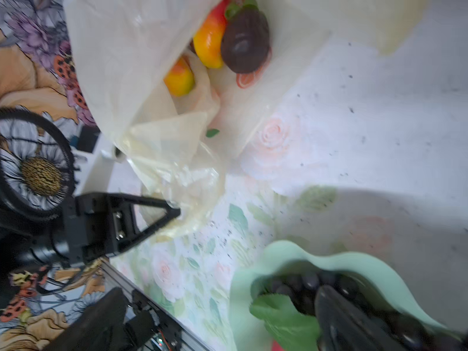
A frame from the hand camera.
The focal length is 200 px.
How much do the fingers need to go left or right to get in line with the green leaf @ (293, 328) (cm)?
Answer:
7.8 centimeters to the right, more or less.
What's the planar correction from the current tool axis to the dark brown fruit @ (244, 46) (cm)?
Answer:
Aligning the claw with the dark brown fruit @ (244, 46) in the tool frame takes 3.0 centimeters to the right and 11.9 centimeters up.
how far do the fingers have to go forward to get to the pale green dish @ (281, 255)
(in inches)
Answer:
About 4.0 inches.
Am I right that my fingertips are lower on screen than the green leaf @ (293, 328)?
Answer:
No.
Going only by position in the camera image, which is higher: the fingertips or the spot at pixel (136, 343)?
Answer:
In the camera image, the fingertips appear higher than the spot at pixel (136, 343).
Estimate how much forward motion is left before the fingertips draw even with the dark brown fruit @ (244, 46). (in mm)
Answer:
198 millimeters in the pointing direction.
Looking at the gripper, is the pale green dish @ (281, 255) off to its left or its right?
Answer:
Going by the photo, right.
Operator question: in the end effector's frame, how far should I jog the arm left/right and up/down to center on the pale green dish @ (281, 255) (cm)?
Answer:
Aligning the claw with the pale green dish @ (281, 255) in the gripper's own frame takes 7.0 centimeters to the right and 7.5 centimeters down.
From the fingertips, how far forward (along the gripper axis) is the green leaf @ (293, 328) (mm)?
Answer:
Approximately 58 millimeters.
